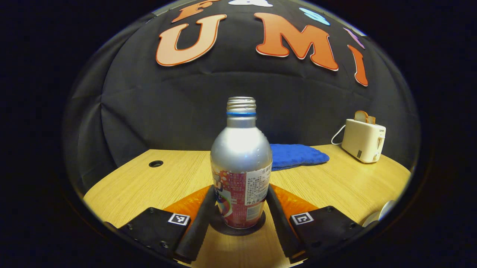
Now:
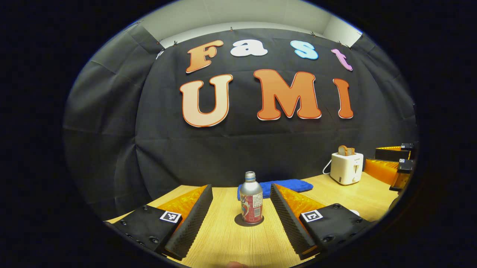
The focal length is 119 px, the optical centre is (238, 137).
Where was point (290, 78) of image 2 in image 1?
[300, 26]
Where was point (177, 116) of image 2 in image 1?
[150, 61]
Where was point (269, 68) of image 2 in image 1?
[274, 14]
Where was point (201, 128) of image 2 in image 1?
[176, 68]
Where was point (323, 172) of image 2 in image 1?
[332, 142]
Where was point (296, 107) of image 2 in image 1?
[309, 51]
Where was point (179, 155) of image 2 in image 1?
[145, 107]
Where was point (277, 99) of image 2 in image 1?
[284, 37]
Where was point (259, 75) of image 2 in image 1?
[262, 16]
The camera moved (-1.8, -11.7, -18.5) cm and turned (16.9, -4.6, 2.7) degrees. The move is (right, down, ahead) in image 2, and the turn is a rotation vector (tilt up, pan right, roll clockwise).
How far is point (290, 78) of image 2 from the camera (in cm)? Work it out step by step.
Match in image 1: (300, 26)
Lens distortion: too large to triangulate
Depth ~ 53.6 cm
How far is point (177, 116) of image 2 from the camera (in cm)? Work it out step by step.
Match in image 1: (150, 61)
Lens distortion: too large to triangulate
Depth ~ 59.0 cm
